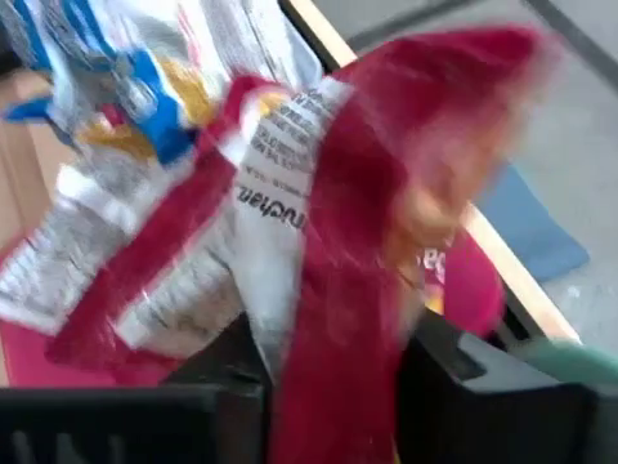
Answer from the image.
Which one is farther, camera-wise: point [223, 364] or point [169, 21]?
point [169, 21]
Tell me which of point [268, 304] and point [102, 168] sits nearer to the lens.
point [268, 304]
how far apart point [131, 139] and the red noodle packet @ [339, 245]
I need it in inches. A rough figure will do. Digits only.
5
